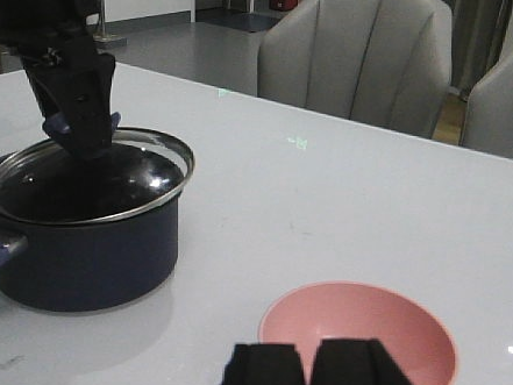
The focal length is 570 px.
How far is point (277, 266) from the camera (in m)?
0.564
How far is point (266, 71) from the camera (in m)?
1.412
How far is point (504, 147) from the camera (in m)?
1.251
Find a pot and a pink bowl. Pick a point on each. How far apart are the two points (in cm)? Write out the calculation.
Pot: at (63, 247), depth ≈ 43.4 cm
Pink bowl: at (335, 308), depth ≈ 44.7 cm
Gap across the image ≈ 21.2 cm
Depth gap = 44.7 - 43.4 = 1.3 cm
Distance = √(gap across the image² + depth gap²) = √(21.2² + 1.3²) = 21.2 cm
